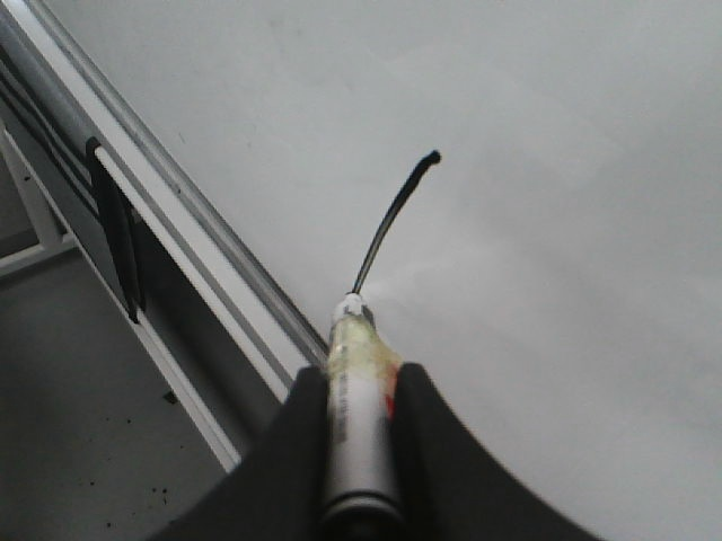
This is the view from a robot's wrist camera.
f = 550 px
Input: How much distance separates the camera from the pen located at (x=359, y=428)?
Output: It's 3.7 in away.
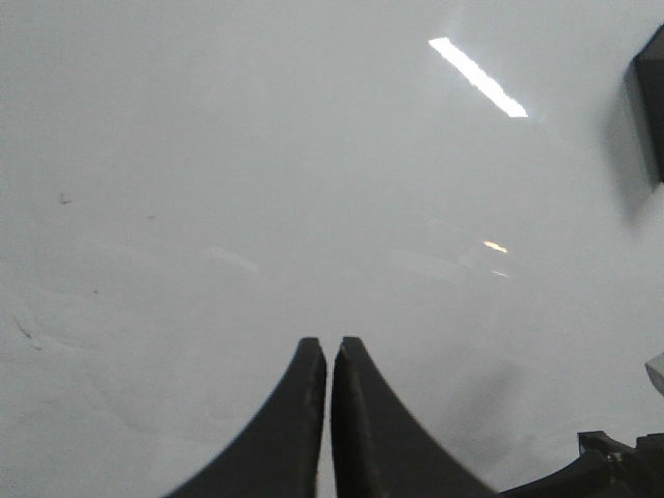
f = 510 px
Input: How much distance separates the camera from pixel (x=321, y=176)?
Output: It's 10.1 in away.
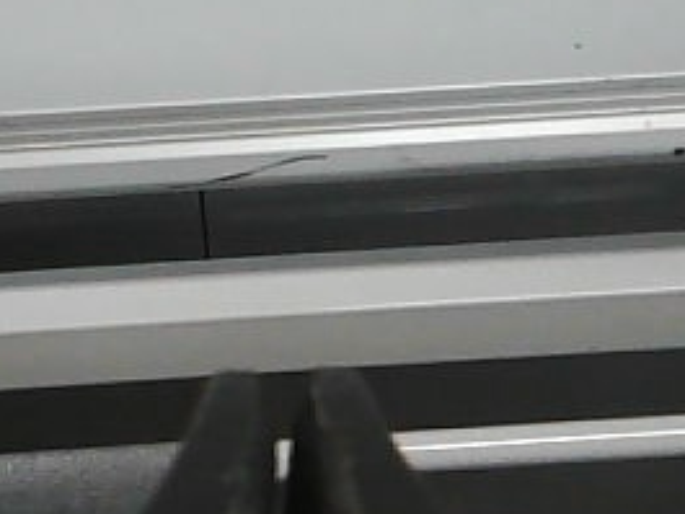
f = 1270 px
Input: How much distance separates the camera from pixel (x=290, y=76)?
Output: It's 9.6 in away.
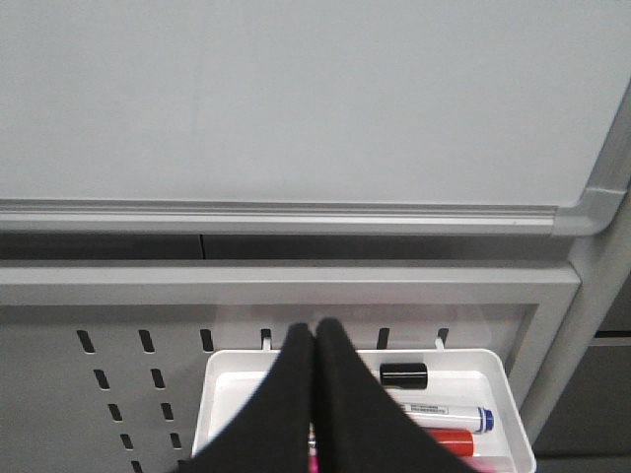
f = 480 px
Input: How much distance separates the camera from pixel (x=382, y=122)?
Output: It's 9.6 in away.
